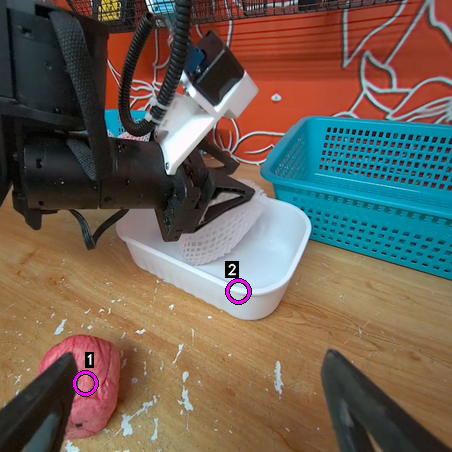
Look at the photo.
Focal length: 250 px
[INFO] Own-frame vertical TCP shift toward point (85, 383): Down.
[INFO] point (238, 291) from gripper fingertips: 16cm.
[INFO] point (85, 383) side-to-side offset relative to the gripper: 9cm left.
